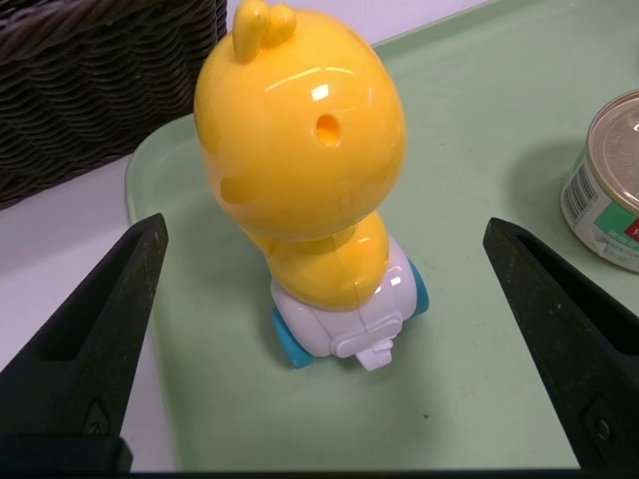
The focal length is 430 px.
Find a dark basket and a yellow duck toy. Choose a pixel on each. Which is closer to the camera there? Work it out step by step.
Dark basket: pixel (24, 87), depth ≈ 17.6 cm
Yellow duck toy: pixel (300, 124), depth ≈ 8.4 cm
Comparison: 8.4 < 17.6
Closer to the camera: yellow duck toy
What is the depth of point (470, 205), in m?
0.193
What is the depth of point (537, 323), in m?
0.097
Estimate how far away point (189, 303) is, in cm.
19.4
